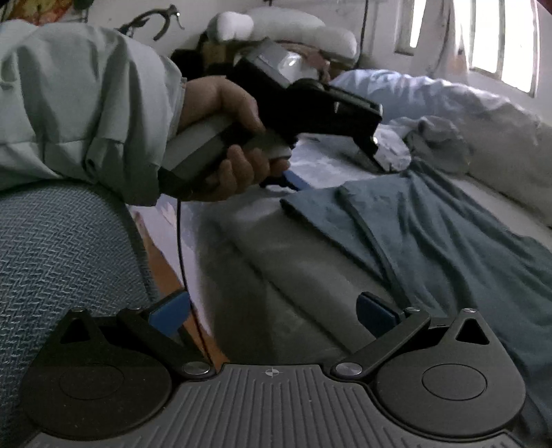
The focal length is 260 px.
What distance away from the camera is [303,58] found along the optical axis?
1011mm

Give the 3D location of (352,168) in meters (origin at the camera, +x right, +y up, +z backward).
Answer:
(0.140, 0.116, -0.440)

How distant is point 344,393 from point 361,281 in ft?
0.581

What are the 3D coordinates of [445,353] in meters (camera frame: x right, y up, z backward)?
(0.048, -0.034, -0.055)

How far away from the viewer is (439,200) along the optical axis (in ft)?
1.182

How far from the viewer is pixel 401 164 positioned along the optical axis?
17.06 inches

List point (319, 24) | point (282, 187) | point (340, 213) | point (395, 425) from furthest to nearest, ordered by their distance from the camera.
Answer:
point (319, 24)
point (282, 187)
point (340, 213)
point (395, 425)

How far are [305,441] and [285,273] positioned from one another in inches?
7.57

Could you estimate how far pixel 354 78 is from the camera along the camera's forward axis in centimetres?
86.8

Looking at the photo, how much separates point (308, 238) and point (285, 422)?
0.221 metres

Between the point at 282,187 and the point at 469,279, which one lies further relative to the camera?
the point at 282,187

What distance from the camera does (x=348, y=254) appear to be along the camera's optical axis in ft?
0.777

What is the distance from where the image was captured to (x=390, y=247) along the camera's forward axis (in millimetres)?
239

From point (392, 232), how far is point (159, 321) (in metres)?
0.242

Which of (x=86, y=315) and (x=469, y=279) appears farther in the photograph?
(x=469, y=279)

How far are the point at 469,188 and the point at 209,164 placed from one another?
61.9cm

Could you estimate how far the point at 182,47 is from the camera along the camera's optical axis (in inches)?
51.28

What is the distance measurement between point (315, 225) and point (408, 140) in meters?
0.509

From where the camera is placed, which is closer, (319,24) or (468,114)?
(468,114)

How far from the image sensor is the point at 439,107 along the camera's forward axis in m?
0.618

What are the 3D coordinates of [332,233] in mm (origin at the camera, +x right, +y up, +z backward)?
(58, -1, -253)

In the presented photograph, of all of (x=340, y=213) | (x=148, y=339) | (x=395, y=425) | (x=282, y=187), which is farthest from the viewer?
(x=282, y=187)

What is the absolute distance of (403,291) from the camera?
0.640 feet
